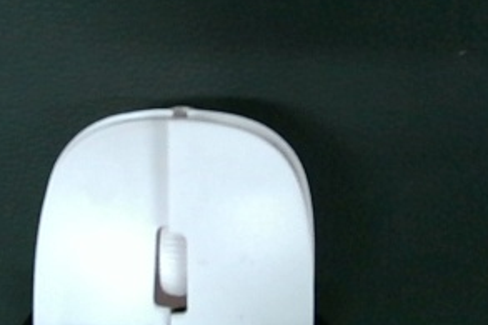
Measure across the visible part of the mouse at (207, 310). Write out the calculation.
Real span ~ 5.5 cm
Edges: (34, 310), (313, 310)
Apparent span = 313 - 34 = 279 px
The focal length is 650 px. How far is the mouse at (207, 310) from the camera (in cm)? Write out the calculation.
Distance from the camera = focal length * real span / apparent span = 650 * 5.5 / 279 = 12.8 cm
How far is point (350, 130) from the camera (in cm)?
14.7
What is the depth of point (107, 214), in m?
0.125
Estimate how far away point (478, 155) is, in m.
0.146
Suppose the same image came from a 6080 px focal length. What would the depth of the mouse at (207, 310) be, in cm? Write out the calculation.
Distance from the camera = focal length * real span / apparent span = 6080 * 5.5 / 279 = 119.9 cm
